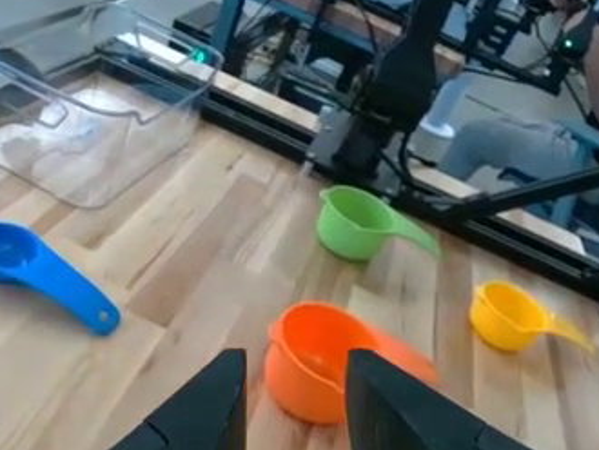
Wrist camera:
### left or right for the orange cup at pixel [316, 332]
right

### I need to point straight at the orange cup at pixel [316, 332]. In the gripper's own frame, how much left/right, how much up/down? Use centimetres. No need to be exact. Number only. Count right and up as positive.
(4, -14)

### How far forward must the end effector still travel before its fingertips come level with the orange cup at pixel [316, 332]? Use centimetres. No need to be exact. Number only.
32

